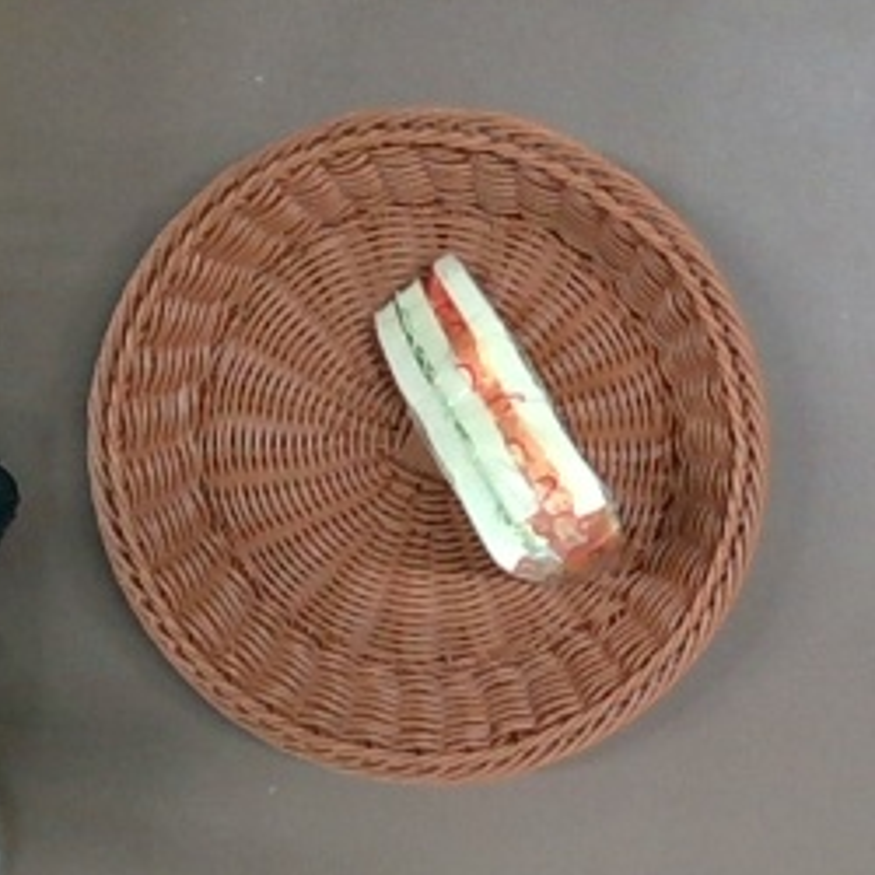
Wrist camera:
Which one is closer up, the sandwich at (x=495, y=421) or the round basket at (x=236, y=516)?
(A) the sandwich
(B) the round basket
A
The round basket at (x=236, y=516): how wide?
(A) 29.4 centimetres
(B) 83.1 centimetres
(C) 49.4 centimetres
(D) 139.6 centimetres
A
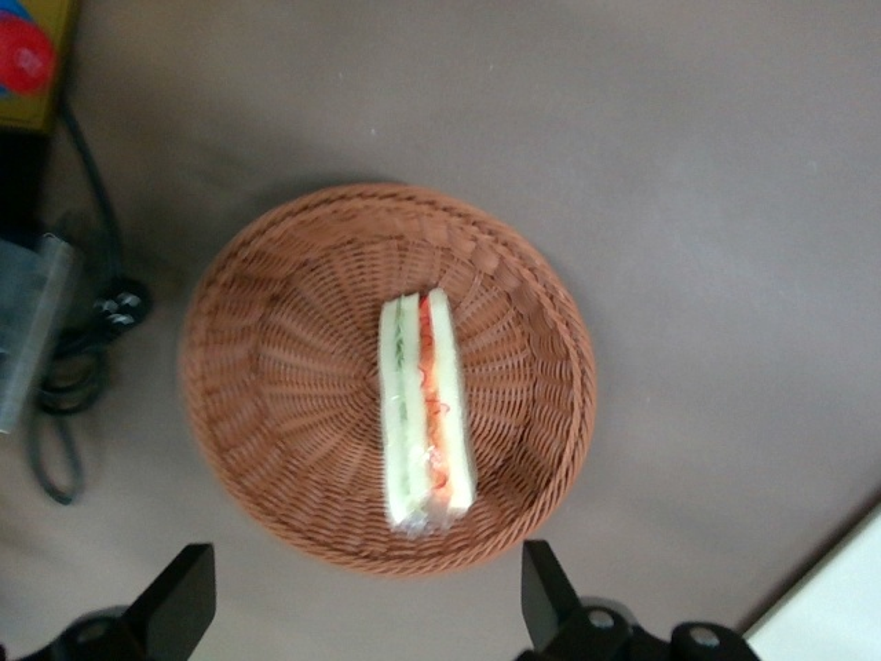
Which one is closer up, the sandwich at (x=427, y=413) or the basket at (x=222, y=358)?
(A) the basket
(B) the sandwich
B
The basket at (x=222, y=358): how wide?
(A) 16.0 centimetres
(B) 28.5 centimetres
B
